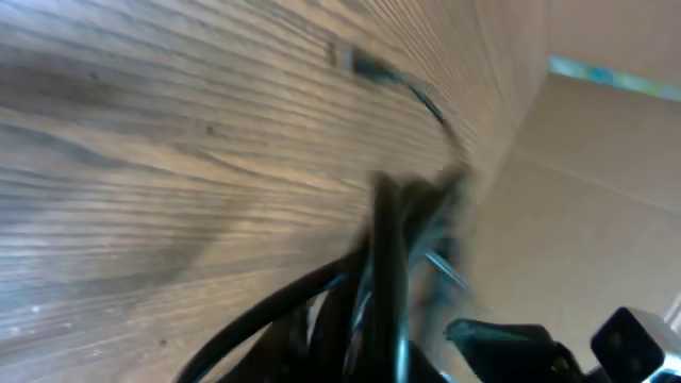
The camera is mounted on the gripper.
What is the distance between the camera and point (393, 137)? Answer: about 34.4 centimeters
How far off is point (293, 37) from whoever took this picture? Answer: about 19.6 centimeters
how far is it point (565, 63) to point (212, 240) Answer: about 90.8 centimeters
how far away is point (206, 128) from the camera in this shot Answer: about 17.7 centimeters
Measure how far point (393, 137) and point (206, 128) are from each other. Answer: about 20.7 centimeters
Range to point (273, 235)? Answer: about 26.0 centimeters
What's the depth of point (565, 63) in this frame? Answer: about 80.3 centimeters
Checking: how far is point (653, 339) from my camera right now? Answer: about 20.5 centimeters
